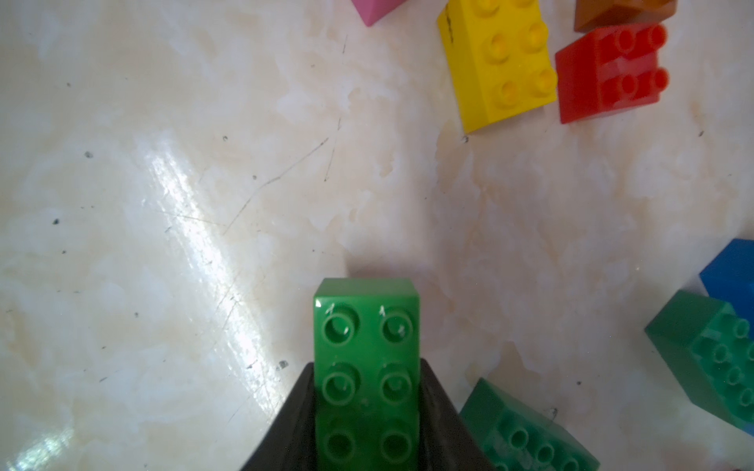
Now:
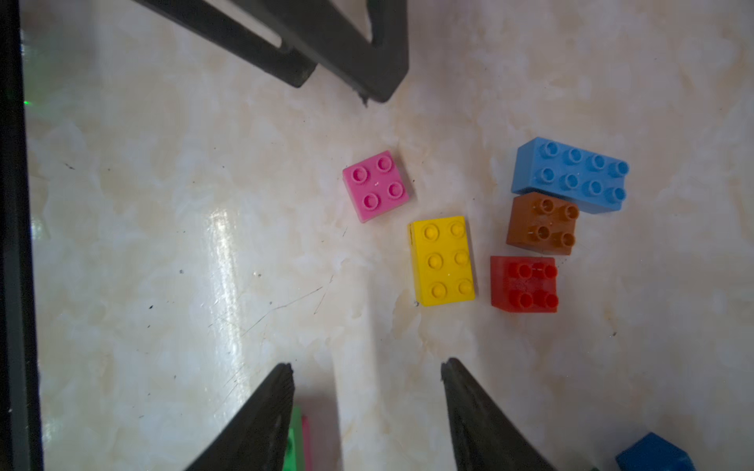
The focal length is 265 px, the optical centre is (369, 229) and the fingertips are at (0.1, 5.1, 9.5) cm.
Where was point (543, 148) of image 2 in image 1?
out of view
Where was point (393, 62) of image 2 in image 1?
out of view
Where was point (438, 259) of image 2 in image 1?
[501, 45]
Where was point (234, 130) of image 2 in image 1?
out of view
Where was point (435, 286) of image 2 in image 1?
[500, 91]
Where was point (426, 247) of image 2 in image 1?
[482, 28]
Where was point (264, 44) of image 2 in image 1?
out of view
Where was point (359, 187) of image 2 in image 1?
out of view
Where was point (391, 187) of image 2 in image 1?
out of view
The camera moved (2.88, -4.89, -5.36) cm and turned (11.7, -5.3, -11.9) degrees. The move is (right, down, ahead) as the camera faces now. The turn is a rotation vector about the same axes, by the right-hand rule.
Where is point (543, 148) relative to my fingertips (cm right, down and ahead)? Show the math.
Match in image 1: out of view, so can't triangulate
Depth by eye ≈ 17.0 cm
Right of the camera ≈ 11.2 cm
Down from the camera ≈ -4.9 cm
From the fingertips = (right, down, depth) - fingertips = (11.2, -4.9, 17.0) - (0.1, 5.1, 9.5) = (11.1, -10.0, 7.5) cm
If I closed now, would that point be between the fingertips? no
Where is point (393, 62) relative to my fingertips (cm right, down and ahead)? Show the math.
Match in image 1: out of view, so can't triangulate
Depth by eye ≈ 8.1 cm
Right of the camera ≈ 0.7 cm
Down from the camera ≈ -4.8 cm
From the fingertips = (right, down, depth) - fingertips = (0.7, -4.8, 8.1) - (0.1, 5.1, 9.5) = (0.6, -9.9, -1.4) cm
If I closed now, would that point be between the fingertips? no
